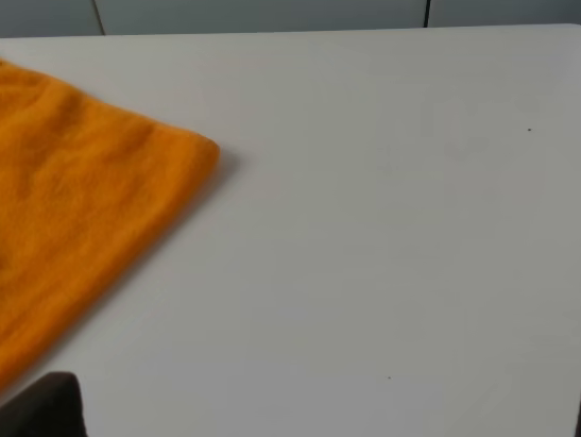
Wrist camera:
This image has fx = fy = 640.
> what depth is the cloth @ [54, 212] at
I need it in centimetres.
Approx. 45 cm
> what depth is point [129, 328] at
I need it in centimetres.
Approx. 39 cm
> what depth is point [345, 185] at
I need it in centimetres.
Approx. 47 cm
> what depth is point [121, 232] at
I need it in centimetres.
Approx. 44 cm
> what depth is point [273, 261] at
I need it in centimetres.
Approx. 42 cm
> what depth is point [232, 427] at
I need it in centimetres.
Approx. 34 cm
